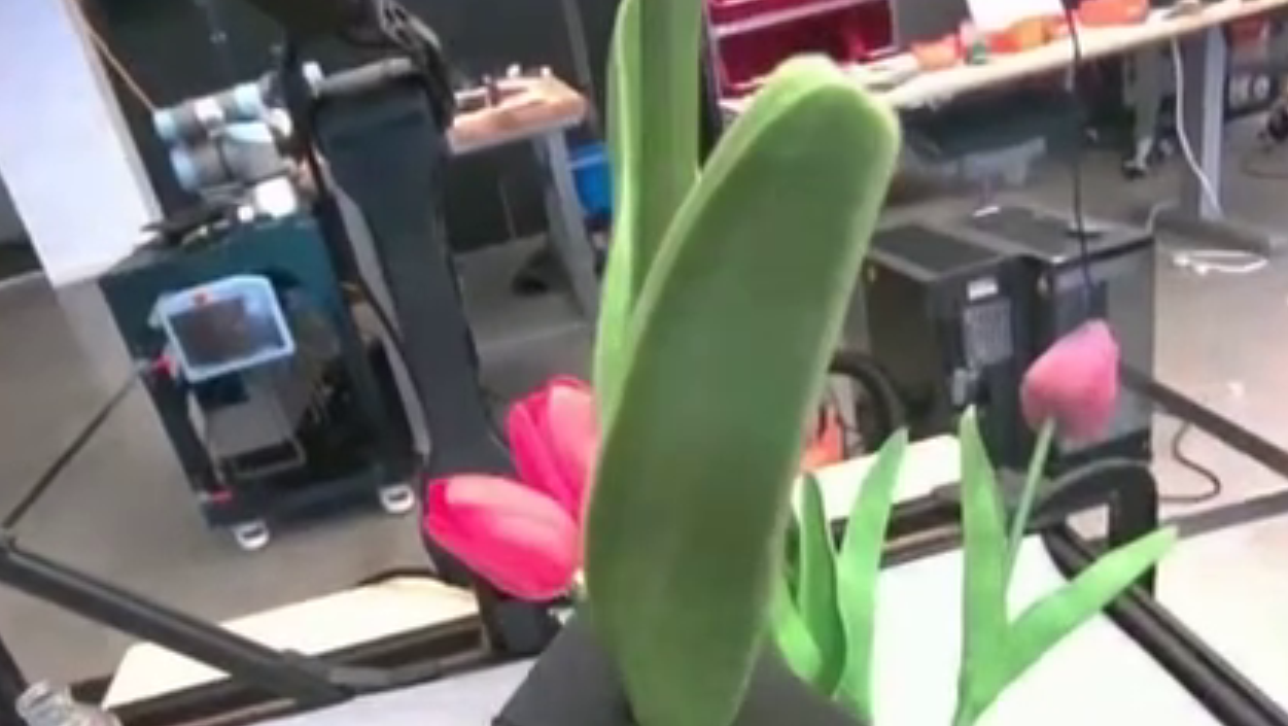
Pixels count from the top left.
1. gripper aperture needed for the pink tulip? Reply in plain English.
Somewhere near 34mm.
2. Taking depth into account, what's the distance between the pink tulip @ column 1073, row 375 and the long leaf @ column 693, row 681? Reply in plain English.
Close to 338mm.
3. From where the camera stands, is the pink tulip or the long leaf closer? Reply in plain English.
Looks like the long leaf.
